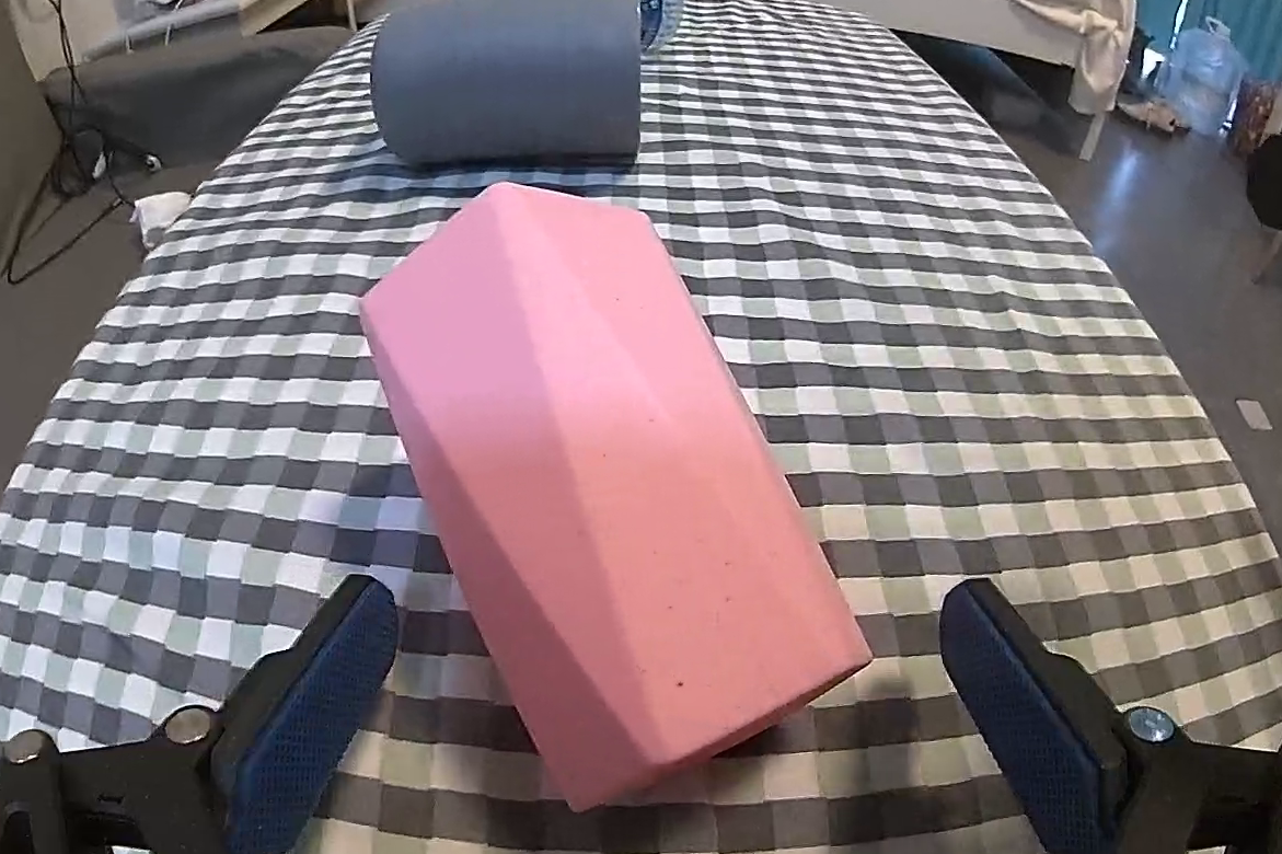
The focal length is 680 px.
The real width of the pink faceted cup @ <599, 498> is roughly 5.2 cm.
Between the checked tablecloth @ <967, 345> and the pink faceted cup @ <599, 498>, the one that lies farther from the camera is the checked tablecloth.
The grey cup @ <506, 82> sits 21.9 cm from the camera.
